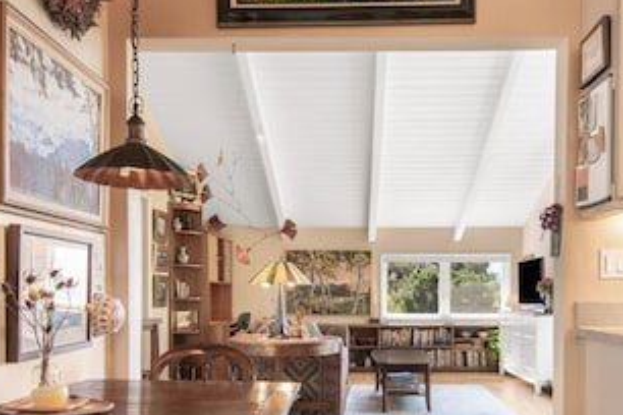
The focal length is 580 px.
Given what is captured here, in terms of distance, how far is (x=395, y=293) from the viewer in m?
8.79

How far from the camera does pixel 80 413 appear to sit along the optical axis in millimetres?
1711

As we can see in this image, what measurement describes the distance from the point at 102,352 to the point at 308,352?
226 centimetres

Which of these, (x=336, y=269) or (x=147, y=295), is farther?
(x=336, y=269)

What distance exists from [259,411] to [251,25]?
5.64 feet

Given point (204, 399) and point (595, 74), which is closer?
point (204, 399)

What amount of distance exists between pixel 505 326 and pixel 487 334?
0.70 metres

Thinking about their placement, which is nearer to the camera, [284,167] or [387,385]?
[387,385]

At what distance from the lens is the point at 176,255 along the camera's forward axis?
255 inches

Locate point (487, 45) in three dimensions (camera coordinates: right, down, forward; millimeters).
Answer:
(794, -708, 2636)

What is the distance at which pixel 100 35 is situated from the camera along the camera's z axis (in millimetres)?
2770

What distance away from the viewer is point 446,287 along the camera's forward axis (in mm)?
8723

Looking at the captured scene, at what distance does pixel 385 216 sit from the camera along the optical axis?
8.40 m

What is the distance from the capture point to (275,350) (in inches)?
182

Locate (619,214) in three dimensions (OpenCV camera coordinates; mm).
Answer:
(1311, 25, 2337)

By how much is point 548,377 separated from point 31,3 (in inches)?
231

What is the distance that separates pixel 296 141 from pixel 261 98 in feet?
2.75

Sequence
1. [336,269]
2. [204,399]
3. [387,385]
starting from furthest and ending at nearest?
[336,269] > [387,385] > [204,399]

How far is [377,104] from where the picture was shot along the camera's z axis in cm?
577

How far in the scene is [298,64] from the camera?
5.52 m

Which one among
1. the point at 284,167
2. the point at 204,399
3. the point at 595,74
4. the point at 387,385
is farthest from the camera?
the point at 284,167

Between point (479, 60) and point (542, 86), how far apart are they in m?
0.78

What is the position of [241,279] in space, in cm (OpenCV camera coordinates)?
(-101, 112, 893)
